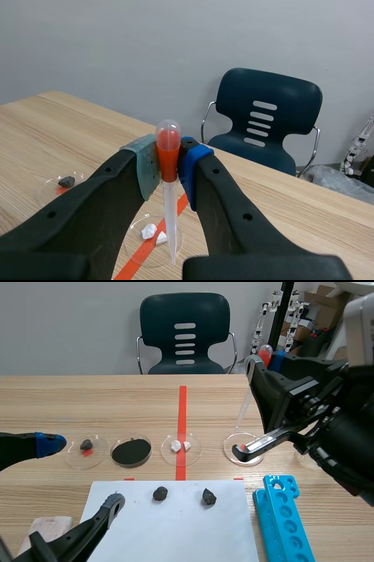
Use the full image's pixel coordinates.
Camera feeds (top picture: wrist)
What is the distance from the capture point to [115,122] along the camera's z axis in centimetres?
67.3

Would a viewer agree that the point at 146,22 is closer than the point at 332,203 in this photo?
No

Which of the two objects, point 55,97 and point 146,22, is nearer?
point 55,97

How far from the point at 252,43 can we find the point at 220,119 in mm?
404

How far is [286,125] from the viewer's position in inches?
41.08

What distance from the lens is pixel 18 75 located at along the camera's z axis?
1.019m

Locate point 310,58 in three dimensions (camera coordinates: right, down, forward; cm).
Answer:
(60.7, -40.5, 114.3)

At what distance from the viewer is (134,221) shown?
0.394 meters

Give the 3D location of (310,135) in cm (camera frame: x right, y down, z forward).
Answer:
(74.9, -1.9, 141.6)

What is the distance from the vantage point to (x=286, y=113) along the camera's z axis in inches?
39.86

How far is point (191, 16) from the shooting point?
38.10 inches

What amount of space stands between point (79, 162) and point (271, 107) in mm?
835

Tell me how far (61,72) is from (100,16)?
12.51 inches

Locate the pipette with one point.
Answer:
(170, 228)

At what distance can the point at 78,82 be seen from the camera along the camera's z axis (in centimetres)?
107.3

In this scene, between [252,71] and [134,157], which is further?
[252,71]

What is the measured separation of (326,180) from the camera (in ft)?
4.885

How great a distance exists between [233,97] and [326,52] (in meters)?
0.542
